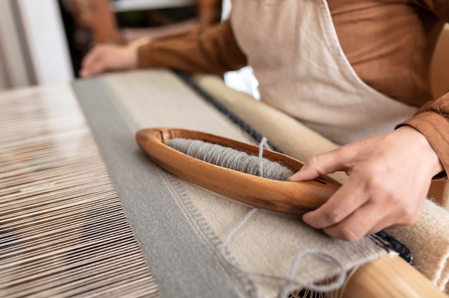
Is the spot at (366, 57) further back in the scene than the grey yarn wound on shuttle located at (230, 158)? Answer yes or no.
Answer: yes
Seen from the camera, which is farther off, the spot at (5, 226) or the spot at (227, 117)? Use a full sentence.
Answer: Checking the spot at (5, 226) against the spot at (227, 117), the farther from the camera turns out to be the spot at (227, 117).
How far back from the lens is the spot at (183, 226)? Roughly is fine. Use a full sentence.
Answer: Looking through the camera, the spot at (183, 226) is about 56 centimetres away.
Any idea how far the spot at (366, 57) is from the grey yarn wound on shuttle located at (230, 158)? Roughly is fine. Use a full sentence.
Answer: Measured point to point, the spot at (366, 57) and the grey yarn wound on shuttle located at (230, 158) are 23 centimetres apart.
Estimate how far the spot at (183, 226) lies from the spot at (227, 117) in the physical scene. Roughly is fine. Use a full sentence.
Answer: From the spot at (227, 117) to the spot at (183, 226) it is 26 centimetres.
